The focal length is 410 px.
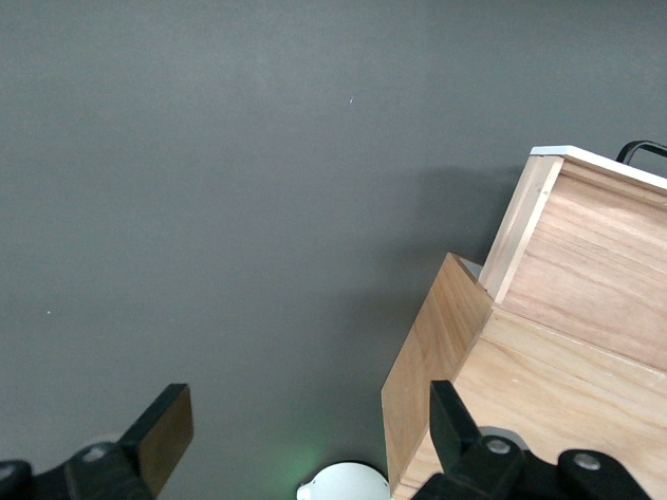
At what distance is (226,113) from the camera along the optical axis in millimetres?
566

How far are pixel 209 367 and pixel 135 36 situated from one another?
500mm

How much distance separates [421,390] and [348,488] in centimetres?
29.1

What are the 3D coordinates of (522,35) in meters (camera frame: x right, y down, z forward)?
(0.241, -0.273, 0.517)

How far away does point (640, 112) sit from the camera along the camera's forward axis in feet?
1.746

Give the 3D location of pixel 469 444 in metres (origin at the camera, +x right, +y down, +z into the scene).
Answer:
(0.038, 0.054, 0.113)

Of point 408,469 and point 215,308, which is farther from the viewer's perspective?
point 215,308

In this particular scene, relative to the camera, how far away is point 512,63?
527 millimetres

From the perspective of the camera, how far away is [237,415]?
2.302ft

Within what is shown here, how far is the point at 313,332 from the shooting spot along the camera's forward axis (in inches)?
25.54

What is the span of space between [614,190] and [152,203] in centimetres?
59.9

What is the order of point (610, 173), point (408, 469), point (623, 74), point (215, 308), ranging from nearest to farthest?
point (610, 173) → point (408, 469) → point (623, 74) → point (215, 308)

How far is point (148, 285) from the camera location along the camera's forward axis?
645mm

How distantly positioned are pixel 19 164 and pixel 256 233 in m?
0.361

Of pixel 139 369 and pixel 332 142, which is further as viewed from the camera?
pixel 139 369

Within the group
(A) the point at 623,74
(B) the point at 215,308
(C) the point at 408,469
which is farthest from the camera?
(B) the point at 215,308

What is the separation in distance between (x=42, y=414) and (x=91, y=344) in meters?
0.185

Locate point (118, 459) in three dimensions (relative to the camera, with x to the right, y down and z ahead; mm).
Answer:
(-56, 55, 107)

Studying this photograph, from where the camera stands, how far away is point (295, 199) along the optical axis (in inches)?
23.33

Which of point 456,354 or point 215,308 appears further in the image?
point 215,308

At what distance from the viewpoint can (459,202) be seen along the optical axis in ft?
1.902

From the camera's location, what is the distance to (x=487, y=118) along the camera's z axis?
0.547 meters

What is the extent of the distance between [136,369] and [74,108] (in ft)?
1.369
